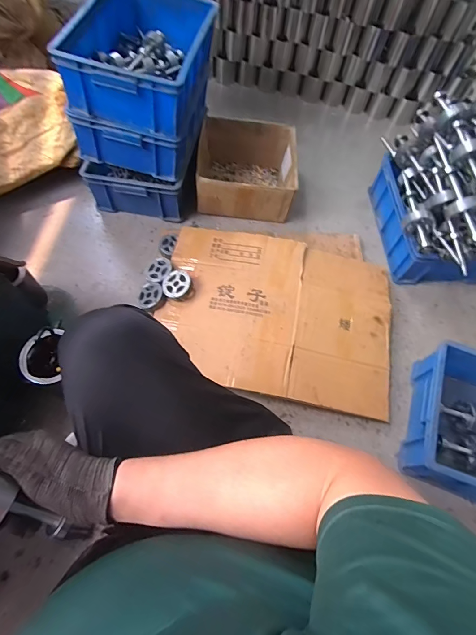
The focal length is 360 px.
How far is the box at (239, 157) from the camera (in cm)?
117.8
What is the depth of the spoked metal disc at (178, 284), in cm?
94.4
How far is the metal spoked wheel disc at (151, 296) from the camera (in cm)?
95.0
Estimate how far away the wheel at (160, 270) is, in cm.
98.8
